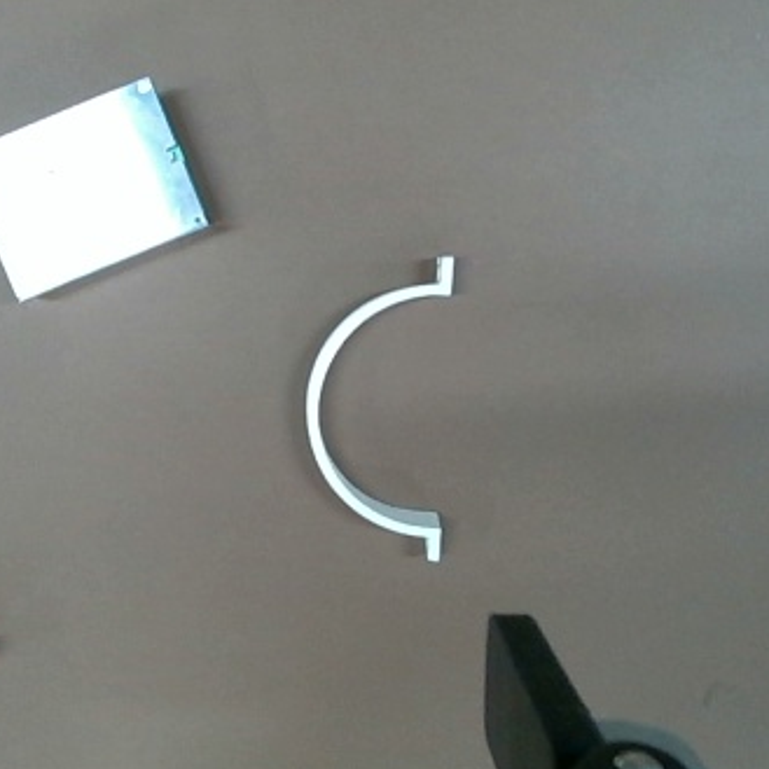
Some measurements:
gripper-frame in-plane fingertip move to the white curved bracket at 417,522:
102 millimetres right and 108 millimetres down.
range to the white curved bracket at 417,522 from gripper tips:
450 millimetres.
